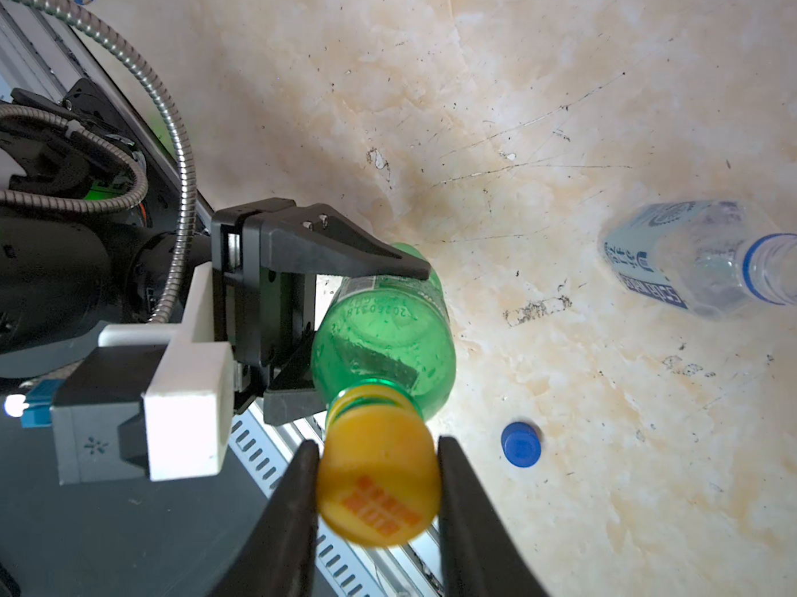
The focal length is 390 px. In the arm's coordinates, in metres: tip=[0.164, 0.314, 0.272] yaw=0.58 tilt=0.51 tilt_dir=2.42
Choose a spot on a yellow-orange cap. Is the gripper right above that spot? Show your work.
Yellow-orange cap: at (379, 495)
Going straight down, the gripper lands at: (382, 467)
Offset right in the picture ≈ 0.002 m
Offset up in the picture ≈ 0.001 m
Picture right, in the arm's axes = (cos(yaw), sin(yaw)) = (cos(0.58), sin(0.58)) = (0.836, 0.548)
Picture up, in the arm's axes = (-sin(yaw), cos(yaw)) = (-0.548, 0.836)
Move = offset right × picture right + offset up × picture up = 0.002 × (0.836, 0.548) + 0.001 × (-0.548, 0.836) = (0.001, 0.002) m
New position = tip + move = (0.164, 0.314) + (0.001, 0.002) = (0.165, 0.316) m
Length of the move = √(0.001² + 0.002²) = 0.002 m
Lined up (within 0.02 m)? 0.002 < 0.02, so yes
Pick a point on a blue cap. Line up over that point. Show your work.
Blue cap: at (521, 444)
Going straight down, the gripper lands at: (382, 467)
Offset right in the picture ≈ 0.084 m
Offset up in the picture ≈ -0.100 m, ignoring height (the point only appears above the landing spot because of the viewpoint)
Picture right, in the arm's axes = (cos(yaw), sin(yaw)) = (cos(0.58), sin(0.58)) = (0.836, 0.548)
Picture up, in the arm's axes = (-sin(yaw), cos(yaw)) = (-0.548, 0.836)
Move = offset right × picture right + offset up × picture up = 0.084 × (0.836, 0.548) + (-0.100) × (-0.548, 0.836) = (0.125, -0.038) m
New position = tip + move = (0.164, 0.314) + (0.125, -0.038) = (0.289, 0.276) m
Length of the move = √(0.125² + (-0.038)²) = 0.131 m
Lined up already (within 0.02 m)? 0.131 ≥ 0.02, so no
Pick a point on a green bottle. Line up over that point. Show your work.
Green bottle: at (385, 343)
Going straight down, the gripper lands at: (382, 467)
Offset right in the picture ≈ -0.006 m
Offset up in the picture ≈ 0.018 m
Picture right, in the arm's axes = (cos(yaw), sin(yaw)) = (cos(0.58), sin(0.58)) = (0.836, 0.548)
Picture up, in the arm's axes = (-sin(yaw), cos(yaw)) = (-0.548, 0.836)
Move = offset right × picture right + offset up × picture up = -0.006 × (0.836, 0.548) + 0.018 × (-0.548, 0.836) = (-0.015, 0.012) m
New position = tip + move = (0.164, 0.314) + (-0.015, 0.012) = (0.149, 0.326) m
Length of the move = √((-0.015)² + 0.012²) = 0.019 m
Lined up already (within 0.02 m)? 0.019 < 0.02, so yes
